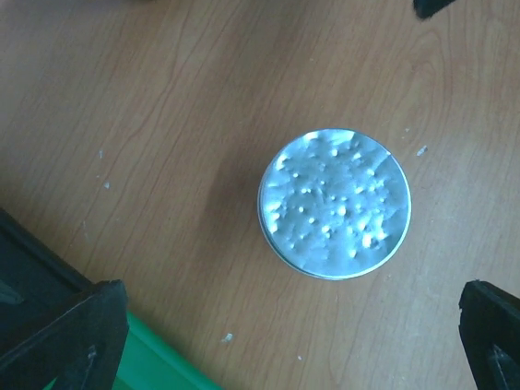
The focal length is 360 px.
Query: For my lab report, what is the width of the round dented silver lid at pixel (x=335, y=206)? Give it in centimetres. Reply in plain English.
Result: The breadth of the round dented silver lid at pixel (x=335, y=206) is about 8.3 cm.
